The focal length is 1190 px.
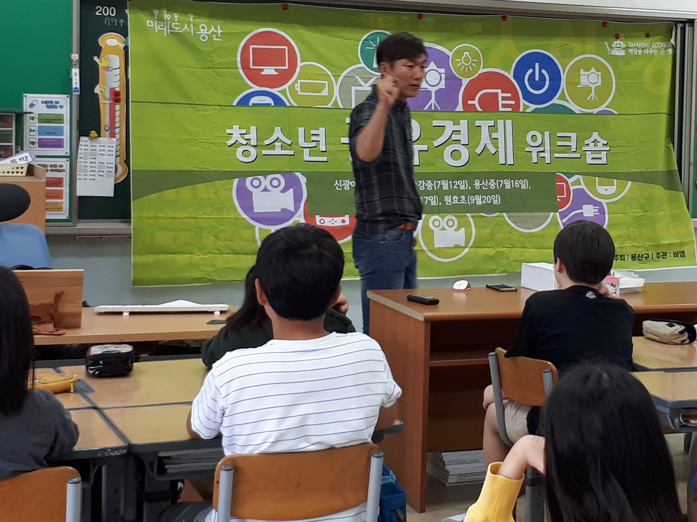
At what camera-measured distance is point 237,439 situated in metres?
2.73

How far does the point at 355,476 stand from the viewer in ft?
8.70

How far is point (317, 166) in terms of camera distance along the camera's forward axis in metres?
6.23

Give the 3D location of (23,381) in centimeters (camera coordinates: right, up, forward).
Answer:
(-66, -24, 263)

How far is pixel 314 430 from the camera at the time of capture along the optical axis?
2739 mm

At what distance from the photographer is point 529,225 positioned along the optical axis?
21.5 feet

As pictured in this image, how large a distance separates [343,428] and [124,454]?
21.4 inches

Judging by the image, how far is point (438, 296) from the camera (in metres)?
4.98

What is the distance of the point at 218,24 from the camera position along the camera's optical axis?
6.02 metres

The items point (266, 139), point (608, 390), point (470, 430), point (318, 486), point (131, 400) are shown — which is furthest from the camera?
point (266, 139)

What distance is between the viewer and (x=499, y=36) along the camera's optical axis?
641 cm

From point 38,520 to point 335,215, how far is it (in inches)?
153

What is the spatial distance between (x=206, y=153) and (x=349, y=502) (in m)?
3.65

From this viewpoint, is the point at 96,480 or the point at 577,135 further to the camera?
the point at 577,135

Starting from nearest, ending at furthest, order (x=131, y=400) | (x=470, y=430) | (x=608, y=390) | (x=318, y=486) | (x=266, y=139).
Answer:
(x=608, y=390) → (x=318, y=486) → (x=131, y=400) → (x=470, y=430) → (x=266, y=139)

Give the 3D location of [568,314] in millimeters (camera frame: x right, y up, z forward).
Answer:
(706, -173, 3792)

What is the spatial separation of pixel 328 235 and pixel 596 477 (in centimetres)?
135

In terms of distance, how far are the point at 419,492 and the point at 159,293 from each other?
2.07 meters

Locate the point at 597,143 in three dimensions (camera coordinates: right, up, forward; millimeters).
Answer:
(1414, 667, 6640)

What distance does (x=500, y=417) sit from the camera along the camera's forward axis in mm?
3969

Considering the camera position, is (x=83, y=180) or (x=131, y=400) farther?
(x=83, y=180)

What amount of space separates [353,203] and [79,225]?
1.36 meters
